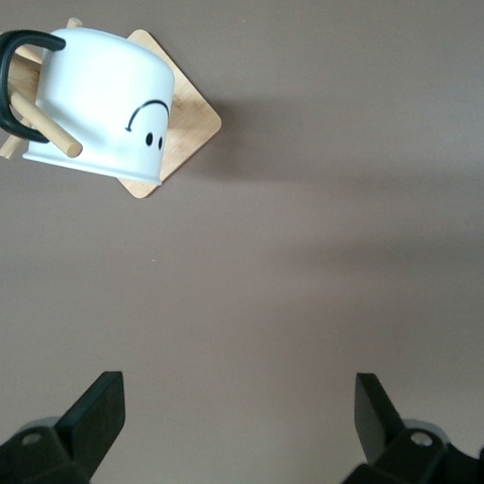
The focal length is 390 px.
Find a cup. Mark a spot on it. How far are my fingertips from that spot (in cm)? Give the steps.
Where the fingertips would meet: at (240, 393), depth ≈ 16.4 cm
Cup: at (105, 87), depth ≈ 25.6 cm
Ahead = object depth - fingertip depth = 25.6 - 16.4 = 9.2 cm
Right of the fingertips ≈ -9.4 cm
Down from the fingertips ≈ -16.6 cm
Total distance = sqrt(ahead^2 + right^2 + down^2) = sqrt(9.2^2 + (-9.4)^2 + (-16.6)^2) = 21.2 cm
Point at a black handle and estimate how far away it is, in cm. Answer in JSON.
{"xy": [2, 49], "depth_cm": 21.9}
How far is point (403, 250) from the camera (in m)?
0.56
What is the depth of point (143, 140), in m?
0.28
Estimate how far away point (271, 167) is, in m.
0.54
